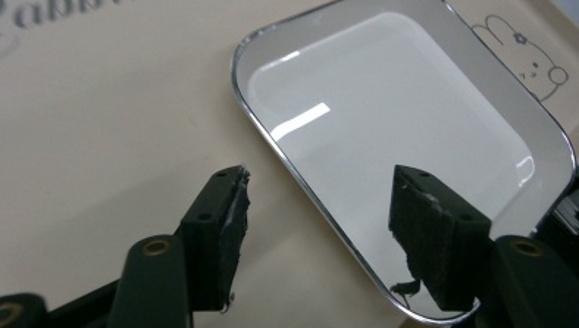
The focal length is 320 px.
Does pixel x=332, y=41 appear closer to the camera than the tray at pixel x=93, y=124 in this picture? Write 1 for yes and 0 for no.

0

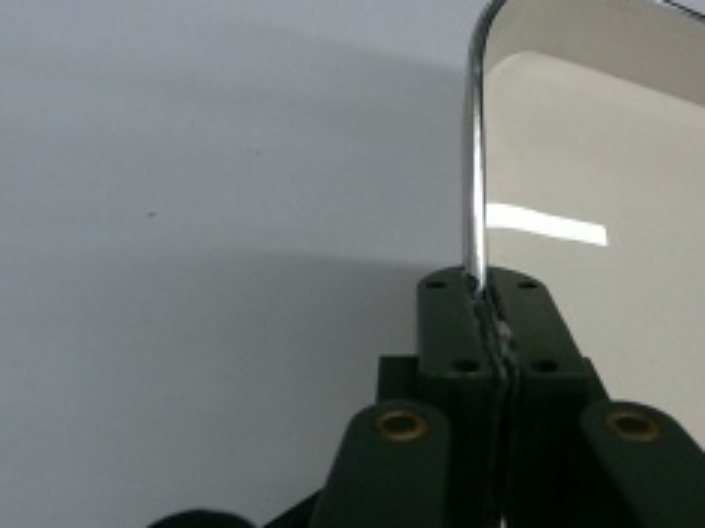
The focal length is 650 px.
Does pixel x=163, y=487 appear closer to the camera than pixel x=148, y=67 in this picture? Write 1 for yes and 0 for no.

1

